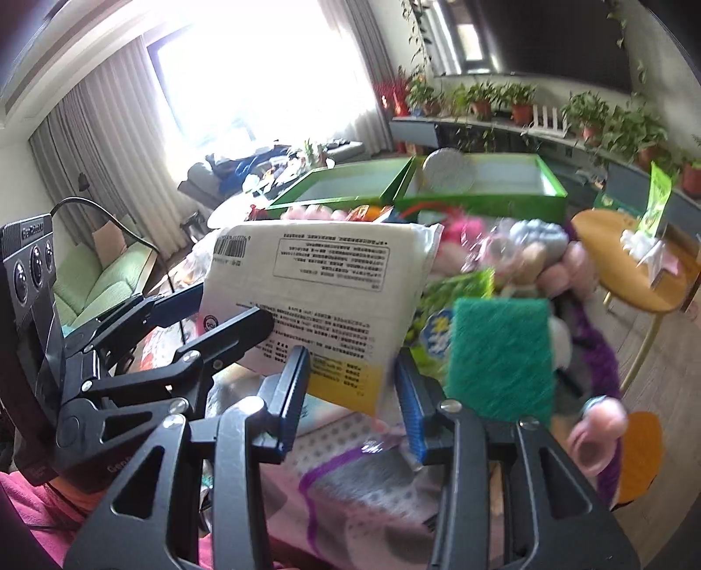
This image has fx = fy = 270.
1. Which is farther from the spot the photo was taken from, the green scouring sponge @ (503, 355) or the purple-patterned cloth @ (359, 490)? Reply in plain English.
The purple-patterned cloth is farther.
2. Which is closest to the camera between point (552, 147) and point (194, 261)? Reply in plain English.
Point (194, 261) is closer to the camera.
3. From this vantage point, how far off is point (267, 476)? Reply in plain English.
It's 0.210m away.
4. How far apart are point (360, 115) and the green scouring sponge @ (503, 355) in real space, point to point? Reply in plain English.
About 2.907m apart.
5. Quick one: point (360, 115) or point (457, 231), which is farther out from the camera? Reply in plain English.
Point (360, 115) is further.
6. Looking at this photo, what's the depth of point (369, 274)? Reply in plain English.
Looks like 0.115m.
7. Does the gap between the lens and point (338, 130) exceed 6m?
no
